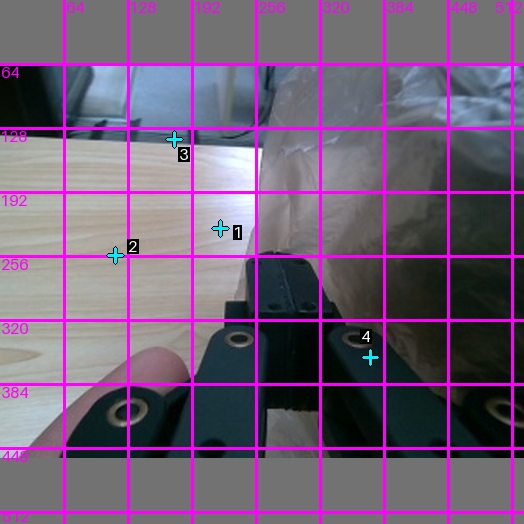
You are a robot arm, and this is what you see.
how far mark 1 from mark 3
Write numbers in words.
One hundred thirty-seven centimetres.
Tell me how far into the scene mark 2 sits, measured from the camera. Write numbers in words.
Twenty-two centimetres.
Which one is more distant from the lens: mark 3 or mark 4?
Mark 3.
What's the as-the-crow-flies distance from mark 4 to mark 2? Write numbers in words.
Nineteen centimetres.
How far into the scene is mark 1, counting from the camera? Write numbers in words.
Twenty-five centimetres.
